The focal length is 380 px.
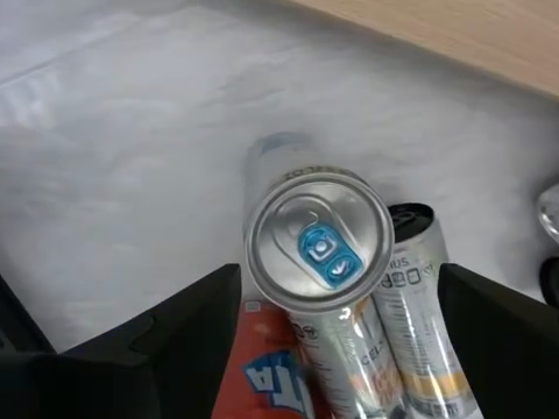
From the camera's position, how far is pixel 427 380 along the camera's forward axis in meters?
0.25

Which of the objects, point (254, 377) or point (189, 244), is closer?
point (254, 377)

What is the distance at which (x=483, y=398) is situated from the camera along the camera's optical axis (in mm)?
80

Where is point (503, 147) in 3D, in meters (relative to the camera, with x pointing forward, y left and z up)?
(0.263, -0.163, 0.045)

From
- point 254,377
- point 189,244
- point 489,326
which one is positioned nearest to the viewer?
point 489,326

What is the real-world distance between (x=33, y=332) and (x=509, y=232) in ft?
1.18

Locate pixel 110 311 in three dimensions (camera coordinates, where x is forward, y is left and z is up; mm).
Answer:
(277, 121, -73)

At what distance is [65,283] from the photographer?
0.880 ft

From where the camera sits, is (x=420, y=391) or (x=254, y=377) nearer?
(x=254, y=377)

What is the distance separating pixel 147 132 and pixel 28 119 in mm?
69

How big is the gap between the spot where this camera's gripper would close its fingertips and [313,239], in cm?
3.5

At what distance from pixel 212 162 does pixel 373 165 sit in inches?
4.30

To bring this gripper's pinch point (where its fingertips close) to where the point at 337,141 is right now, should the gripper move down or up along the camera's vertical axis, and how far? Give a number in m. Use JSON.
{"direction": "up", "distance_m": 0.066}

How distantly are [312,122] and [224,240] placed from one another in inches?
3.98

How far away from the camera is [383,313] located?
24.0cm

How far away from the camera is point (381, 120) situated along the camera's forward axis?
9.88 inches

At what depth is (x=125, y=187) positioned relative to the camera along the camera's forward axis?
25.2 cm

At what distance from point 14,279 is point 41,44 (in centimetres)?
15.4

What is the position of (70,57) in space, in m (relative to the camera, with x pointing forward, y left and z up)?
(0.227, 0.121, 0.089)

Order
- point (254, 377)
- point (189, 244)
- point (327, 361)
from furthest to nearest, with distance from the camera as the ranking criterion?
point (189, 244), point (327, 361), point (254, 377)

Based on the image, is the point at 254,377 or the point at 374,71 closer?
the point at 254,377

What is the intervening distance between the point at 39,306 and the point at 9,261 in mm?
37

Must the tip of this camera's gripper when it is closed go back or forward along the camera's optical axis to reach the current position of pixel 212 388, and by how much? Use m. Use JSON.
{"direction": "back", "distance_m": 0.024}

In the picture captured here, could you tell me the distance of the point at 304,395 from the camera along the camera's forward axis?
20.2 cm

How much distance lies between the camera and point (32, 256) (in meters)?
0.26

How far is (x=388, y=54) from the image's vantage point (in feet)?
0.78

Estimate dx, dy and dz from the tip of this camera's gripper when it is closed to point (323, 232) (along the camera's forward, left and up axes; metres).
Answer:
(0.034, 0.000, 0.012)
